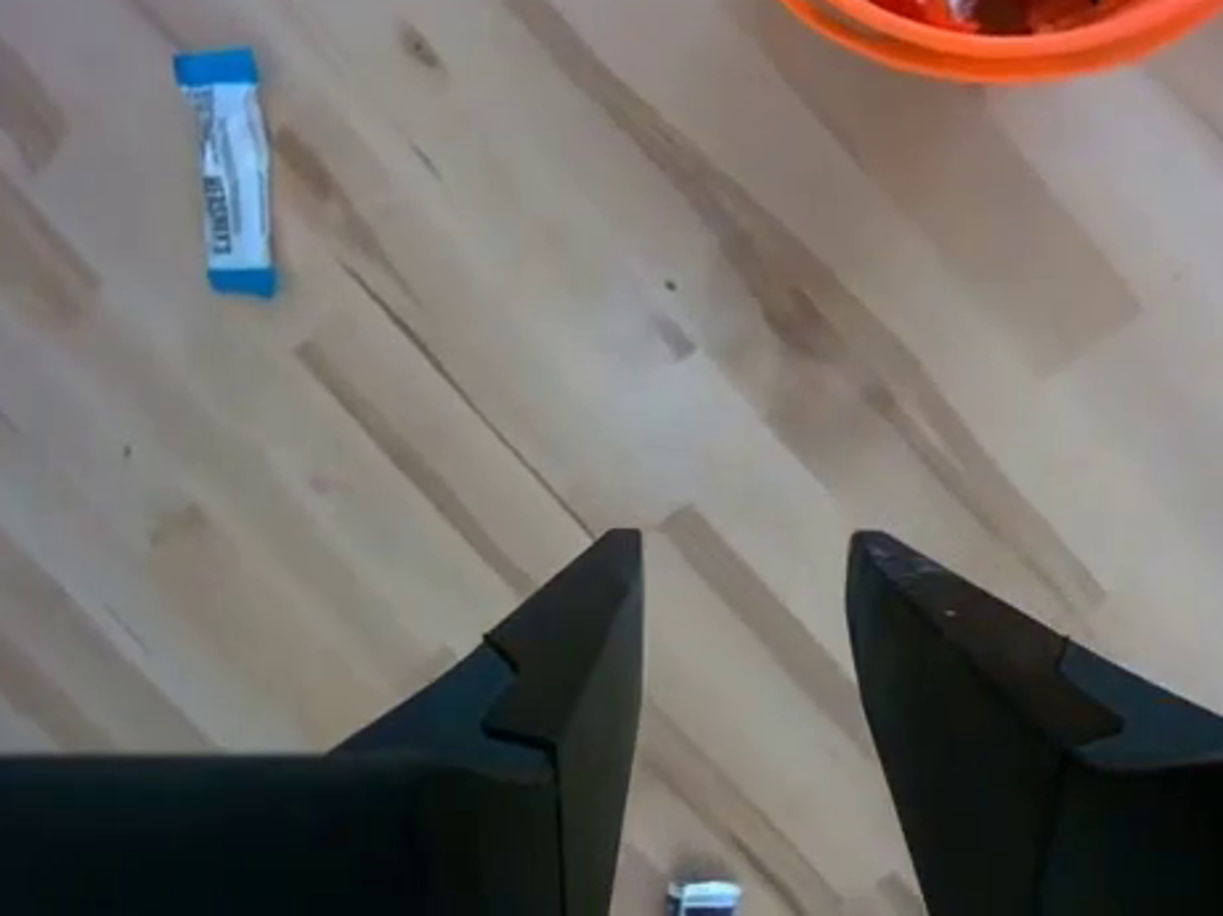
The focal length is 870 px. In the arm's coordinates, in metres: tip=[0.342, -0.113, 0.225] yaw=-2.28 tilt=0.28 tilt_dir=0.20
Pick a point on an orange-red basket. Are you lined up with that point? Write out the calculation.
Orange-red basket: at (1006, 9)
Spot straight below the gripper: (847, 376)
Error right in the picture: about 0.041 m
Error up in the picture: about 0.107 m
Picture right, in the arm's axes = (cos(yaw), sin(yaw)) = (cos(-2.28), sin(-2.28)) = (-0.651, -0.759)
Picture up, in the arm's axes = (-sin(yaw), cos(yaw)) = (0.759, -0.651)
Move = error right * picture right + error up * picture up = 0.041 * (-0.651, -0.759) + 0.107 * (0.759, -0.651) = (0.055, -0.101) m
Goal = tip + move = (0.342, -0.113) + (0.055, -0.101) = (0.397, -0.214) m
Length of the move = sqrt(0.055^2 + (-0.101)^2) = 0.115 m
Lined up (within 0.02 m)? 0.115 >= 0.02, so no
